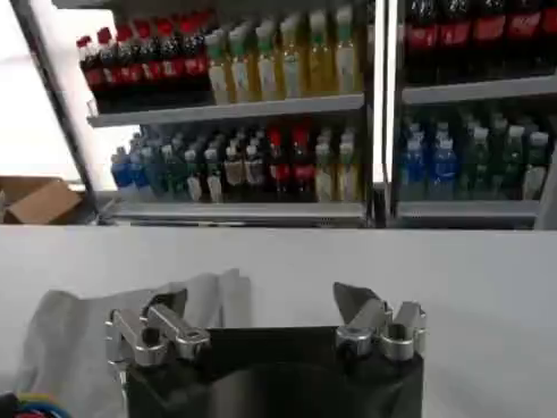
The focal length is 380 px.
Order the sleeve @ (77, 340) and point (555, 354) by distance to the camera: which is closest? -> Point (555, 354)
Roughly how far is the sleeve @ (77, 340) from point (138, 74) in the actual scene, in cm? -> 102.6 cm
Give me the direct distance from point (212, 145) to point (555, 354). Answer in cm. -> 112.3 cm
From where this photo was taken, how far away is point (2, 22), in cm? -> 180.6 cm
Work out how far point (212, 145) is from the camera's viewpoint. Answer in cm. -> 124.7 cm
